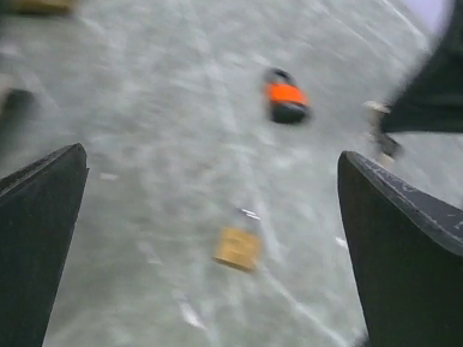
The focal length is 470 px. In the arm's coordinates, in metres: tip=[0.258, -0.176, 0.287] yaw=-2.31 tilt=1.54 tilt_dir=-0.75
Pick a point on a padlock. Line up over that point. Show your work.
Padlock: at (239, 245)
Where the gripper would land: (88, 332)
Gap right in the picture: about 0.117 m
Gap up in the picture: about 0.081 m
Picture right, in the arm's axes = (cos(yaw), sin(yaw)) = (cos(-2.31), sin(-2.31)) = (-0.674, -0.739)
Picture up, in the arm's axes = (-sin(yaw), cos(yaw)) = (0.739, -0.674)
Move = gap right * picture right + gap up * picture up = 0.117 * (-0.674, -0.739) + 0.081 * (0.739, -0.674) = (-0.019, -0.141) m
Goal = tip + move = (0.258, -0.176) + (-0.019, -0.141) = (0.239, -0.317) m
Length of the move = sqrt((-0.019)^2 + (-0.141)^2) = 0.142 m
Lined up before the move (within 0.02 m)? 0.142 >= 0.02, so no
